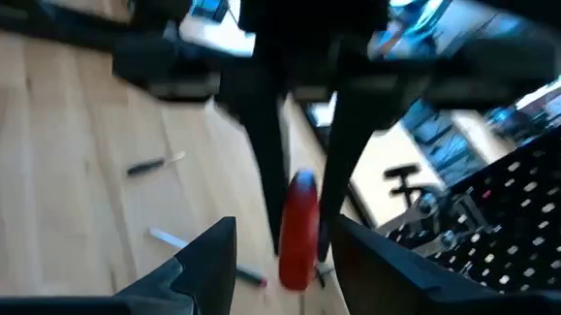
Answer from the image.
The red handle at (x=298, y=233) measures 1.4 cm across.
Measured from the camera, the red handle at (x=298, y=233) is 11.7 cm away.
